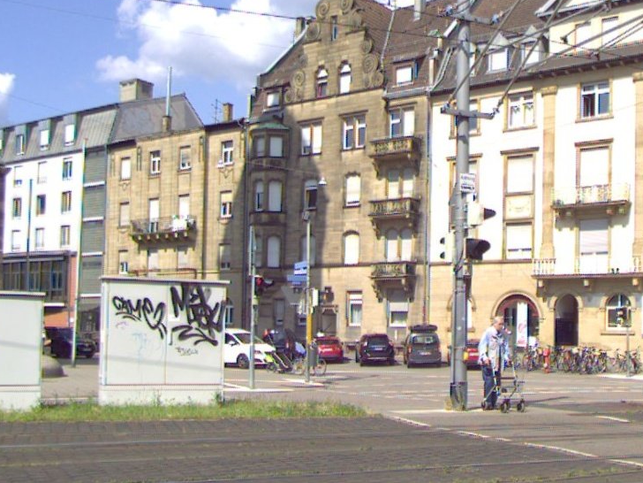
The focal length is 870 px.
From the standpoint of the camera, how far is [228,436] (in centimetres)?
1065

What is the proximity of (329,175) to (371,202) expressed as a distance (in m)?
4.65

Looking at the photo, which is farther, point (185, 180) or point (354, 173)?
point (185, 180)

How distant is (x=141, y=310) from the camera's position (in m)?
14.5

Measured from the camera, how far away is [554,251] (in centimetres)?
4637

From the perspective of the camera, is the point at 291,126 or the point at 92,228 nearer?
the point at 291,126

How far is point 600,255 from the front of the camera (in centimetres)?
4515

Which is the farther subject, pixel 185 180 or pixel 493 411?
pixel 185 180

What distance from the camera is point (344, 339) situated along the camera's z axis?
180 feet

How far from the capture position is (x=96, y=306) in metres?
14.2

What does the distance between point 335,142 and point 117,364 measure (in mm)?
43006

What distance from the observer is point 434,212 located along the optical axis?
169ft

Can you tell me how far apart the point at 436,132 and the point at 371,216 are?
6.28 m

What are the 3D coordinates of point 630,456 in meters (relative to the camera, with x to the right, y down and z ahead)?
(3.47, 2.31, 9.48)

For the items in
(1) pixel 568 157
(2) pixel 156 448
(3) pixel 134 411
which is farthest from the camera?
(1) pixel 568 157

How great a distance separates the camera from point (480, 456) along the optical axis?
30.8ft

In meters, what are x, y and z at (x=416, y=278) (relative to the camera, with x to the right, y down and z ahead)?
(5.74, 2.13, 51.79)

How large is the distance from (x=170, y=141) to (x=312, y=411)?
2134 inches

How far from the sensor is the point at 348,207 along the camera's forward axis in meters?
55.3

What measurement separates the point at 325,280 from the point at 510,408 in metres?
41.5

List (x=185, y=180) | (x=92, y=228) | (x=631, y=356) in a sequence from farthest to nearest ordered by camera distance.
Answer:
(x=92, y=228) → (x=185, y=180) → (x=631, y=356)

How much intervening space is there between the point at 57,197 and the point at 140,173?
1128 cm

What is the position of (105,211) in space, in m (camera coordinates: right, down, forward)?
(-17.10, -2.16, 70.46)
